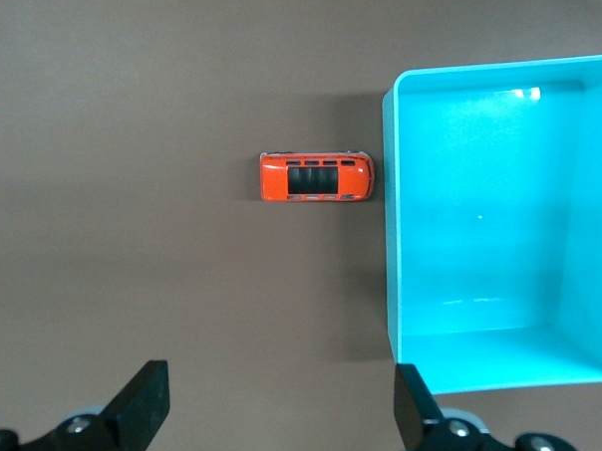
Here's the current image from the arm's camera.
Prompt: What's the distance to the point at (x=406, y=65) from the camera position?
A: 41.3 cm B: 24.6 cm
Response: A

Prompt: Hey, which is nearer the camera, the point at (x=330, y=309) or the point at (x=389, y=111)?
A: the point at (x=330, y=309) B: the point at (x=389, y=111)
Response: B

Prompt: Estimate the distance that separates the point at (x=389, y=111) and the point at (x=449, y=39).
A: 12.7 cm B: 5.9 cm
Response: A

